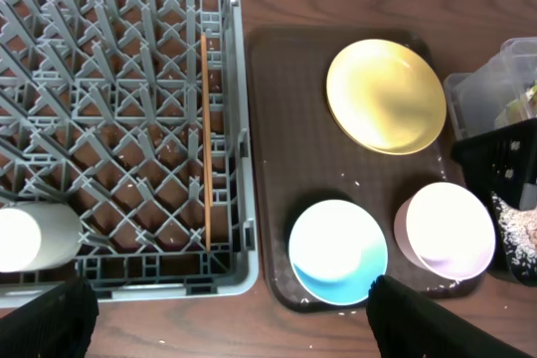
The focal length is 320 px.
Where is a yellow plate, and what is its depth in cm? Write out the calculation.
Position in the image: (386, 94)
Edge pixels: (329, 69), (443, 126)
Apparent span = √((443 - 329)² + (126 - 69)²) = 127 px
True span ≈ 18.5 cm
Distance = focal length × true span / apparent span = 320 × 18.5 / 127 = 46.6 cm
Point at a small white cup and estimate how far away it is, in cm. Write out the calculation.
Position in the image: (28, 234)
Edge pixels: (24, 205), (31, 269)
Apparent span = √((31 - 24)² + (269 - 205)²) = 64 px
True span ≈ 6.0 cm
Distance = focal length × true span / apparent span = 320 × 6.0 / 64 = 30.0 cm
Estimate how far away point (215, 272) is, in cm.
38.4
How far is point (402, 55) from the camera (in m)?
0.488
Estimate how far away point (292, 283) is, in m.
0.403
